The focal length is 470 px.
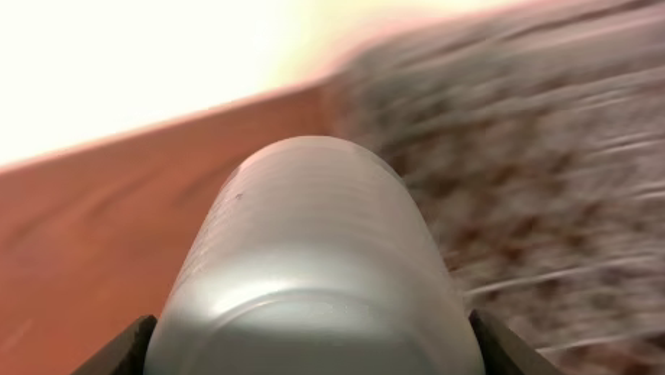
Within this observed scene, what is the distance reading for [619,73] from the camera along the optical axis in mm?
409

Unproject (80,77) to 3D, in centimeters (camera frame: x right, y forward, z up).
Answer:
(-24.7, 43.9, 10.8)

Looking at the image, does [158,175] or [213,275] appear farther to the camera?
[158,175]

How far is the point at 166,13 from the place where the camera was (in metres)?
0.404

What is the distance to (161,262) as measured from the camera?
46.7 cm

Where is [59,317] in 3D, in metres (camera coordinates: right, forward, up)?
(-0.275, 0.452, -0.131)

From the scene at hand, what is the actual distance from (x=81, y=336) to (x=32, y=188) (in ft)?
0.650

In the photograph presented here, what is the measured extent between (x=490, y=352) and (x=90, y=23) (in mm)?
430

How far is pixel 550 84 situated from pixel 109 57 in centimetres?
40.1

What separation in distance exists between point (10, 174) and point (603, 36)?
0.645 meters

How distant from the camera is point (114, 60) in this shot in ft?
1.417

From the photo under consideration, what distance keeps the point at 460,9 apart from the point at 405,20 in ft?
0.182

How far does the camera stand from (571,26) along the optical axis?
1.425 feet

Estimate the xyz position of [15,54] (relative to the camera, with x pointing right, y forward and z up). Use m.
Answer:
(-0.290, 0.403, 0.122)

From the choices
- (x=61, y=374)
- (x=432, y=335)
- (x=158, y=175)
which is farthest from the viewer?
(x=158, y=175)

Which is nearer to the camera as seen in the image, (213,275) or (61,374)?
(213,275)

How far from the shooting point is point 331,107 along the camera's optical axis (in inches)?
20.66

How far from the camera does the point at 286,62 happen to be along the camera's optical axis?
489 mm

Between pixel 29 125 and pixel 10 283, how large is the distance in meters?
0.170

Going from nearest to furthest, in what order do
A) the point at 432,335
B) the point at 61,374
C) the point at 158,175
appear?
1. the point at 432,335
2. the point at 61,374
3. the point at 158,175

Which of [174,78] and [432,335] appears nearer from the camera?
[432,335]

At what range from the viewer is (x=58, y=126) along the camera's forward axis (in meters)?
0.491

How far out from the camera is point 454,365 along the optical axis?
73 mm
